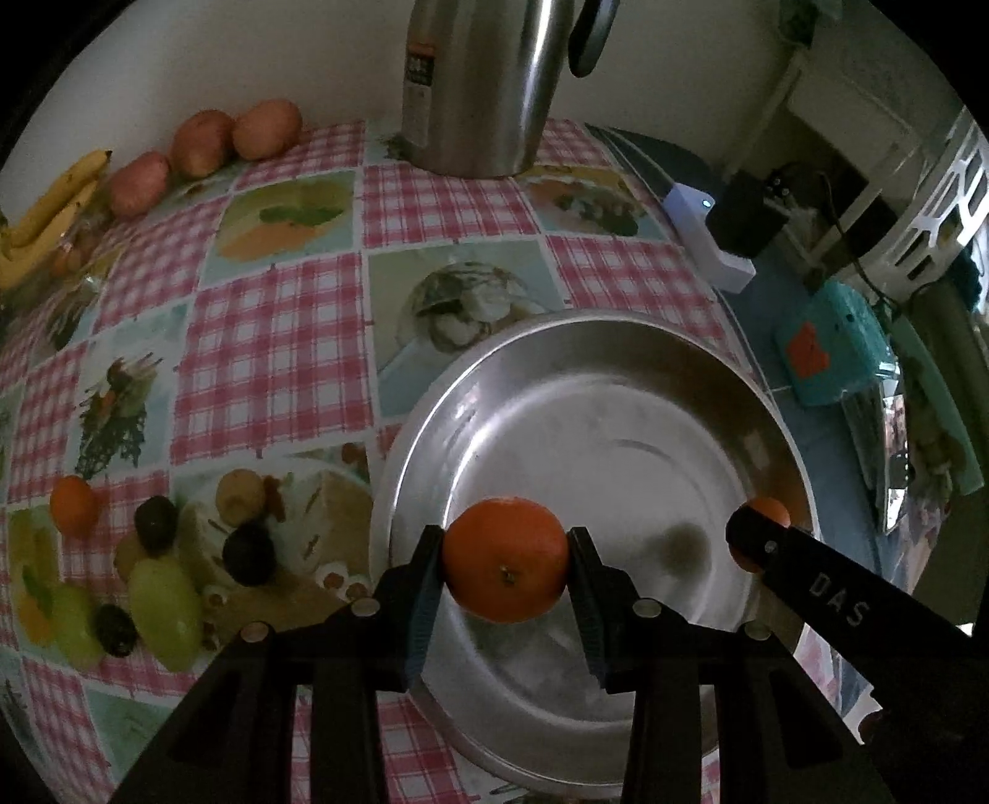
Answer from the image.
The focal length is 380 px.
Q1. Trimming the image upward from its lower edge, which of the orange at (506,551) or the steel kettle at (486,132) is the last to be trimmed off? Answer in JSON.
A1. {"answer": "the steel kettle"}

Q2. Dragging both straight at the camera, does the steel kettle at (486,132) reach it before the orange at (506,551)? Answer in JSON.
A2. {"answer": "no"}

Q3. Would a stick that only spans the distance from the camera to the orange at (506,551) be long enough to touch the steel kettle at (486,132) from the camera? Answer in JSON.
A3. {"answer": "no"}

